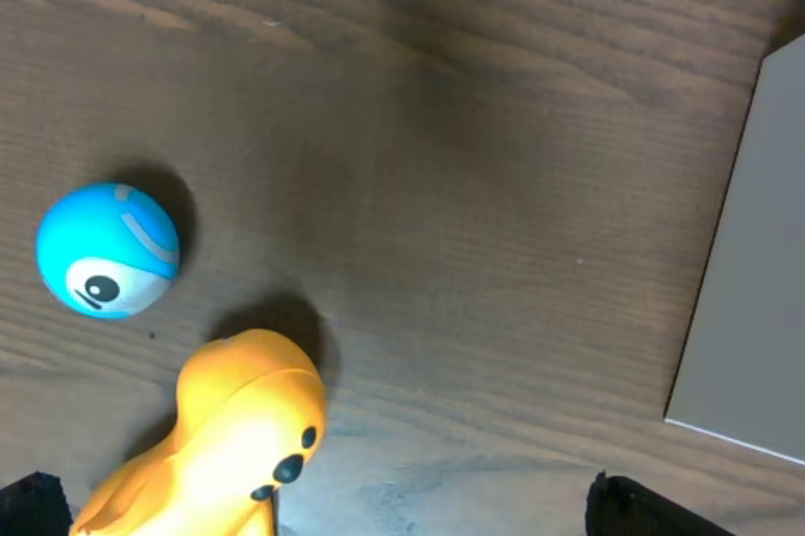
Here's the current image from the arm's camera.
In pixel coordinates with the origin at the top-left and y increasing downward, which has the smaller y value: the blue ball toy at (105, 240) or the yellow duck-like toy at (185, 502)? the blue ball toy
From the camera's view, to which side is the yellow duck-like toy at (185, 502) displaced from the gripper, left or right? left
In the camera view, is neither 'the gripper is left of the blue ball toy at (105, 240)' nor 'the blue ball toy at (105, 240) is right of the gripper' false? no
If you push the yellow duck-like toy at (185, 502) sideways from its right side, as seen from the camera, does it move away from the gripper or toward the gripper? away from the gripper
